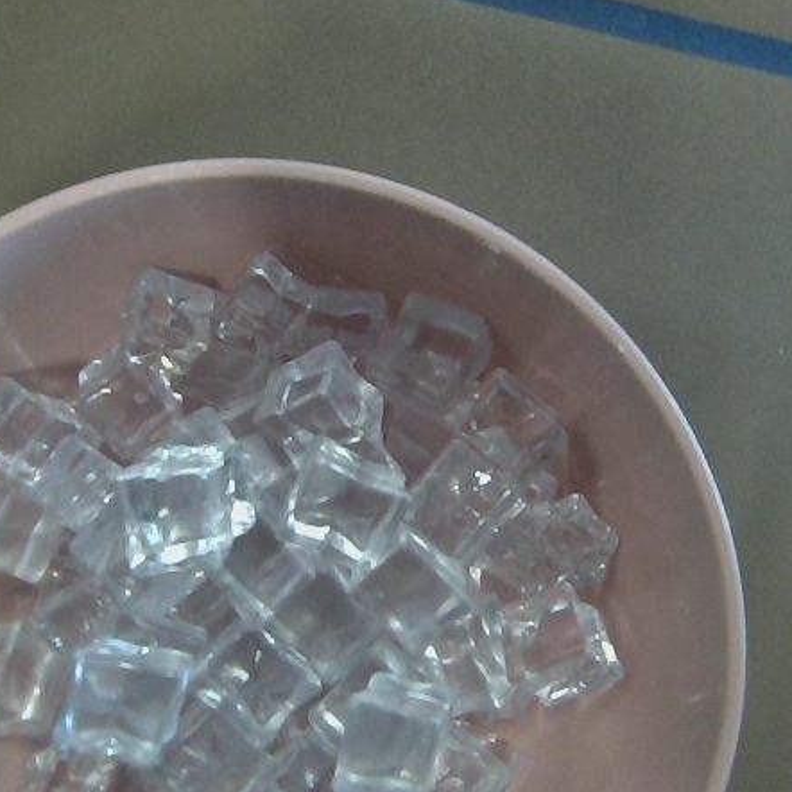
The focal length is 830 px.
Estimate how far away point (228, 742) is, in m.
0.205
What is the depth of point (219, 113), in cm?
25.2
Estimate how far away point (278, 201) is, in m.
0.169
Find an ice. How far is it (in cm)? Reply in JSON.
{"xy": [128, 690], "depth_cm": 18.4}
